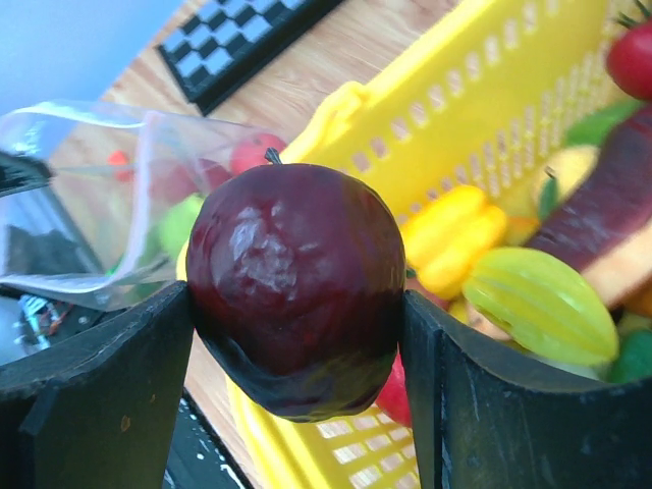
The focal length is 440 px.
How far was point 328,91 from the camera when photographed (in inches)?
22.90

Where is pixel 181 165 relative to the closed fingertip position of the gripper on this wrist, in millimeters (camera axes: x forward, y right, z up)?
(137, -85, 69)

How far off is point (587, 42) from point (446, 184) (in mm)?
150

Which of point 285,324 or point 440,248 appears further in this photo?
point 440,248

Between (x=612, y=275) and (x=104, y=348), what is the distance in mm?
322

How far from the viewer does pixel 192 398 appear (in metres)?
0.51

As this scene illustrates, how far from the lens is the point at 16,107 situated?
0.73 m

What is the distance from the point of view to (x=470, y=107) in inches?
12.40

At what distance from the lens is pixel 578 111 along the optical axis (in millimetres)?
405

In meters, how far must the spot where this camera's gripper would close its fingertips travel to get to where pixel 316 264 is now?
0.04

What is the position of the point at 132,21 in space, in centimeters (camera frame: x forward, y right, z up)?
(77.5, -35.1, 40.4)

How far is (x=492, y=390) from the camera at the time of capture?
70 millimetres

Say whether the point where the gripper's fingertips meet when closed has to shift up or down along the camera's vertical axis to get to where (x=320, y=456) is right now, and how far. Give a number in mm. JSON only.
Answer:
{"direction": "down", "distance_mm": 91}

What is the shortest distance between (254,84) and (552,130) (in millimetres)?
410

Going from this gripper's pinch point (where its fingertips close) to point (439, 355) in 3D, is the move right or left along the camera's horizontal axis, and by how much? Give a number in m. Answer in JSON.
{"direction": "right", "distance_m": 0.036}

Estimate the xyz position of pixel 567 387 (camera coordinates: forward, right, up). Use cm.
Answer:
(6.5, 3.6, -2.1)

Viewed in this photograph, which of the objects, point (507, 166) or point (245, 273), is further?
point (507, 166)

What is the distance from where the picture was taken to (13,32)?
66.5 centimetres

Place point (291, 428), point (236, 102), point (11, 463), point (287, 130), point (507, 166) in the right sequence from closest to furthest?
point (11, 463), point (291, 428), point (507, 166), point (287, 130), point (236, 102)

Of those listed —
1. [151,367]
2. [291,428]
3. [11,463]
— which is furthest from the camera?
[291,428]

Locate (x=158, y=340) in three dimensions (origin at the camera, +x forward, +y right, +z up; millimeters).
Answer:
(113, -44, -25)

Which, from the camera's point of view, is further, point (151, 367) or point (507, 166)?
point (507, 166)

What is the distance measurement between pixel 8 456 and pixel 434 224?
29.7 cm

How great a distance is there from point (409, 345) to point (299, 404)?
3.7 centimetres

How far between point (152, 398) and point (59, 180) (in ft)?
0.83

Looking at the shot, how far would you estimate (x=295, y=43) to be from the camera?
2.071 feet

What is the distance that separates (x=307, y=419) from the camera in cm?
13.7
